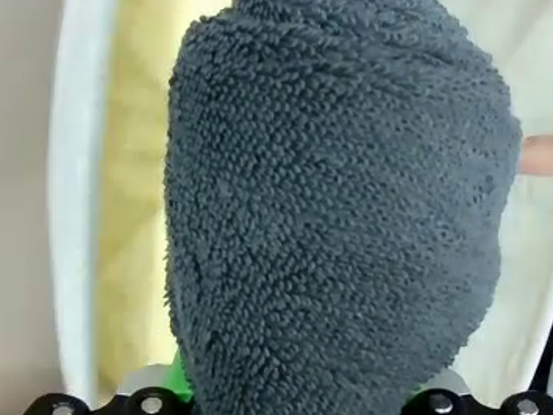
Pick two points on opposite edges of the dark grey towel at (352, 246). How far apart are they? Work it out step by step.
Real size ≈ 6.3 cm
Opposite edges: (167, 236), (499, 255)
Apparent size = √((499 - 167)² + (255 - 236)²) = 333 px
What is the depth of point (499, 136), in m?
0.100
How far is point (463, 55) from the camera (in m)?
0.097
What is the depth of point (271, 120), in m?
0.092
